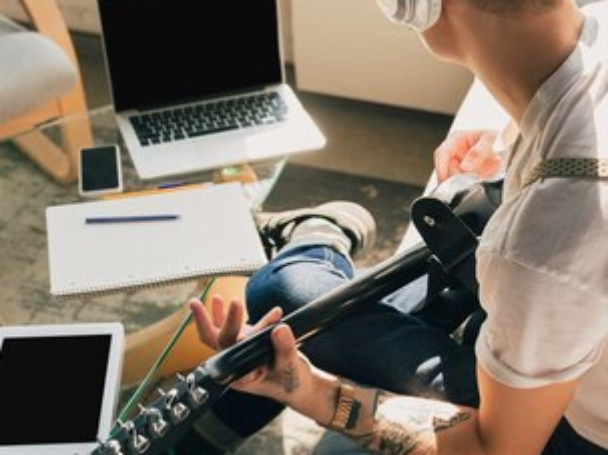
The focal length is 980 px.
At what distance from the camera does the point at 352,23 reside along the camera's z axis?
2.71 m

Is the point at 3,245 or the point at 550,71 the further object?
the point at 3,245

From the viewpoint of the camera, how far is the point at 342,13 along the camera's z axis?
107 inches

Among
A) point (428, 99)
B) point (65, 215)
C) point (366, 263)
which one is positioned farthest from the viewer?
point (428, 99)

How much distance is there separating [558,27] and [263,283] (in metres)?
0.59

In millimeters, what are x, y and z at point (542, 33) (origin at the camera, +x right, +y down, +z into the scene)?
(270, -220, 1102)

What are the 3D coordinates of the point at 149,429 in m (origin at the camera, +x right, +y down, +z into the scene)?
(-0.19, 0.25, 1.21)

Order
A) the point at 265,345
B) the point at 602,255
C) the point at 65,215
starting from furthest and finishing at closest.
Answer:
1. the point at 65,215
2. the point at 265,345
3. the point at 602,255

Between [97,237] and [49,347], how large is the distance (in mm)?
288

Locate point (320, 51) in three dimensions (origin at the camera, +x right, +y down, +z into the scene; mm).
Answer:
(47, -503, 2801)

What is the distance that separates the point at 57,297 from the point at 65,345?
16cm

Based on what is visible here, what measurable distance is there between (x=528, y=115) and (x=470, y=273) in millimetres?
376

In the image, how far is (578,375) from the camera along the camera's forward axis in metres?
1.06

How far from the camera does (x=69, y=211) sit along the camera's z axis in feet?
5.75

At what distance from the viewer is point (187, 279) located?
63.4 inches

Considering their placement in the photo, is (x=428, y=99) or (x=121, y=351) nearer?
(x=121, y=351)

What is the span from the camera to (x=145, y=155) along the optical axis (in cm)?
186

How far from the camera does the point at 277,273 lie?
1.47m

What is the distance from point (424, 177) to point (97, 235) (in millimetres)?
1187

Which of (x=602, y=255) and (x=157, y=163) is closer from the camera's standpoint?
(x=602, y=255)

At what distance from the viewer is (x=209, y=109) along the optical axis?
6.36 feet

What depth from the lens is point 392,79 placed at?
2782 millimetres

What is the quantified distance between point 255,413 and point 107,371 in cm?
22
